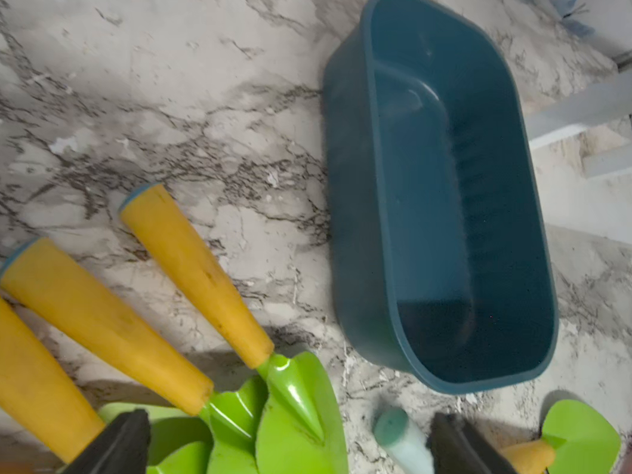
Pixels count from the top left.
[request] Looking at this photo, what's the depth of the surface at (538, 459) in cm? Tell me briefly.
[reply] About 32.9 cm from the camera.
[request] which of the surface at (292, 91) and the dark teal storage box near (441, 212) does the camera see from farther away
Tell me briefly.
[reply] The dark teal storage box near (441, 212).
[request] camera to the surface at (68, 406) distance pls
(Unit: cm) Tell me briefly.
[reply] Approximately 15.6 cm.
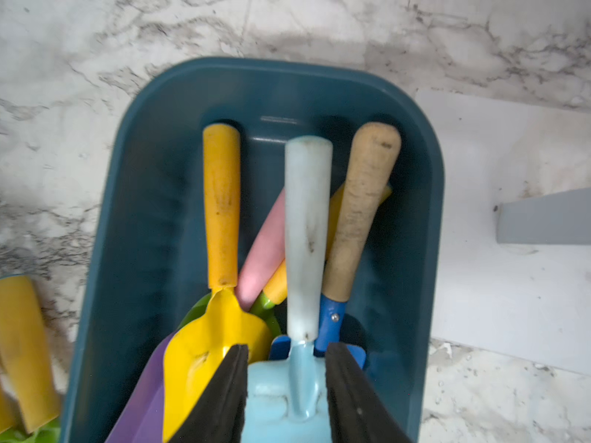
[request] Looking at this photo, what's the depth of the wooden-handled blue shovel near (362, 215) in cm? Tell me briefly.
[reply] About 12.9 cm from the camera.
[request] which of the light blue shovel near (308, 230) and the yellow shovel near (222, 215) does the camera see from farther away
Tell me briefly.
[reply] The yellow shovel.
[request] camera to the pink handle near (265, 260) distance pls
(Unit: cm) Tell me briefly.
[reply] Approximately 15.2 cm.
